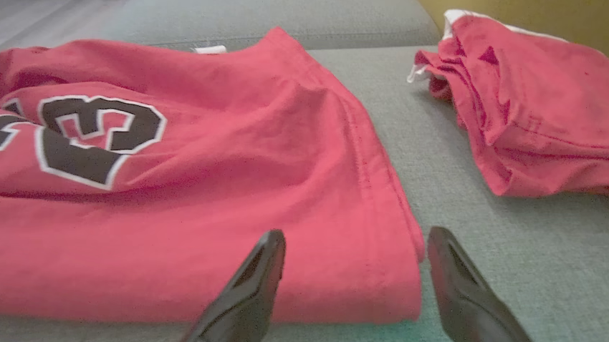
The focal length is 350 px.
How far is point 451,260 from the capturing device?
86 millimetres

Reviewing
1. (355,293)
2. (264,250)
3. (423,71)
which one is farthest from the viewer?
(423,71)

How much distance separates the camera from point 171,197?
18.0 centimetres

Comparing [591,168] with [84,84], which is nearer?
[591,168]

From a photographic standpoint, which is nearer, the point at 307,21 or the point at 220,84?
the point at 220,84

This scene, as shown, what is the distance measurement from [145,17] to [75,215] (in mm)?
501

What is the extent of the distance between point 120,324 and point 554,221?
0.20m

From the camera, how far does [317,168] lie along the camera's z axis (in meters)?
0.19

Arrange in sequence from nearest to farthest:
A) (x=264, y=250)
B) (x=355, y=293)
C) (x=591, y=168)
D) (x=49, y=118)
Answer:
(x=264, y=250)
(x=355, y=293)
(x=591, y=168)
(x=49, y=118)

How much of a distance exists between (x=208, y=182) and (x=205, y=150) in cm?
1.6

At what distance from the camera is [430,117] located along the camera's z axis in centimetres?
24.1

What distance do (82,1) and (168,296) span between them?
2575 millimetres

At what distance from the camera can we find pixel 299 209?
165mm

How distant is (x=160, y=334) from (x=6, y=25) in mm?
2421

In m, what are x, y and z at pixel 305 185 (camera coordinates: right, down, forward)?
(0.001, 0.008, 0.178)

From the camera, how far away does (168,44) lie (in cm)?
55.2

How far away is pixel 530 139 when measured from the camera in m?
0.16

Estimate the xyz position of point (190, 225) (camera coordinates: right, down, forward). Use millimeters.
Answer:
(-50, 25, 163)

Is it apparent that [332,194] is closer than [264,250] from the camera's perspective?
No

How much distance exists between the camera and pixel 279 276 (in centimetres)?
9.9

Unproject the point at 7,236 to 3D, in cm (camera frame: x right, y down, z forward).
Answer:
(-12.0, 2.7, 15.3)

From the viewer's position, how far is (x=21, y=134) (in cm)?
18.8

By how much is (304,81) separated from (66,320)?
18.7 cm
